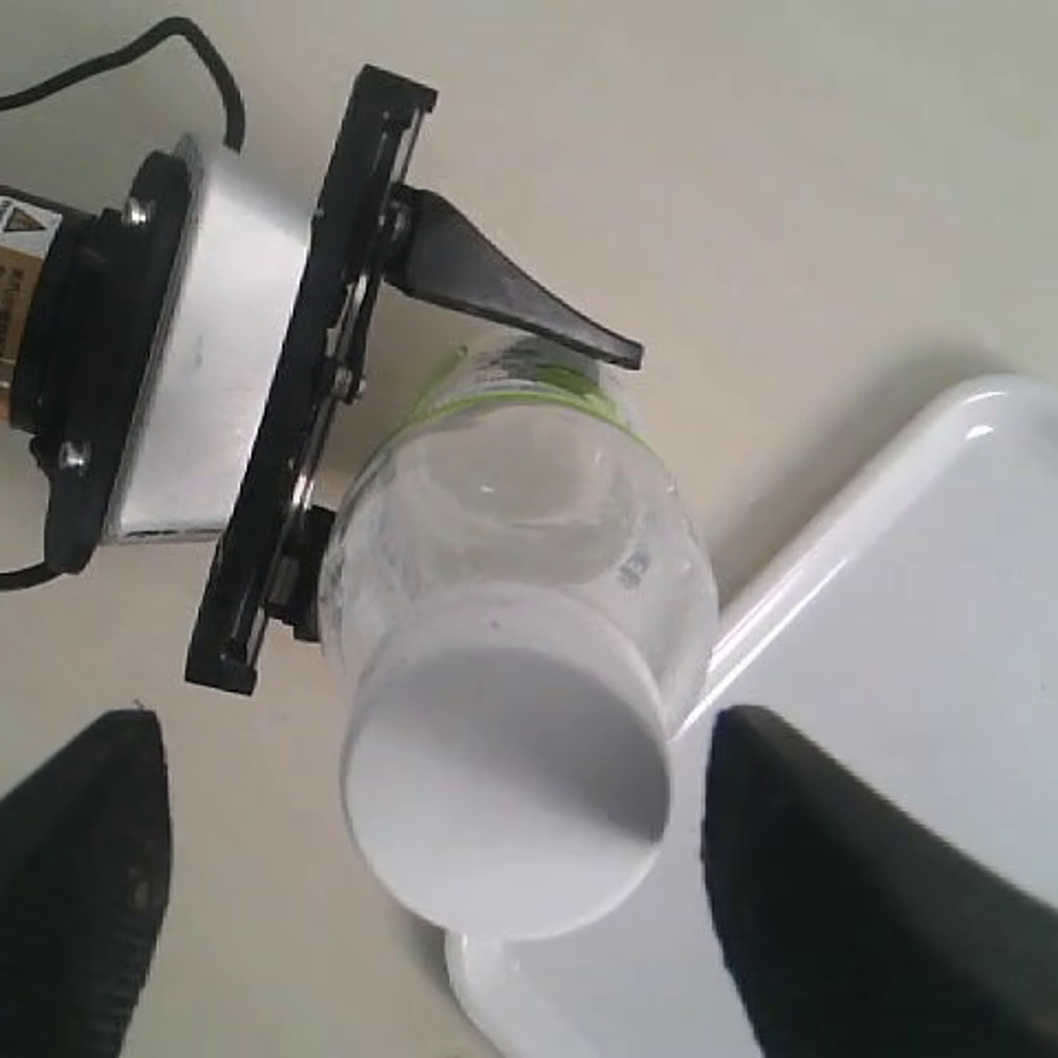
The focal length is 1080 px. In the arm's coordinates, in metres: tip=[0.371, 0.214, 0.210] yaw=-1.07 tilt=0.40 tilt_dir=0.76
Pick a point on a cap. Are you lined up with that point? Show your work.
Cap: at (501, 772)
Where the gripper would land: (444, 785)
Gap right in the picture ≈ 0.007 m
Gap up in the picture ≈ 0.002 m
Picture right, in the arm's axes = (cos(yaw), sin(yaw)) = (cos(-1.07), sin(-1.07)) = (0.480, -0.877)
Picture up, in the arm's axes = (-sin(yaw), cos(yaw)) = (0.877, 0.480)
Move = gap right × picture right + gap up × picture up = 0.007 × (0.480, -0.877) + 0.002 × (0.877, 0.480) = (0.005, -0.005) m
Goal = tip + move = (0.371, 0.214) + (0.005, -0.005) = (0.376, 0.209) m
Distance to move = √(0.005² + (-0.005)²) = 0.007 m
Lined up (within 0.02 m)? 0.007 < 0.02, so yes
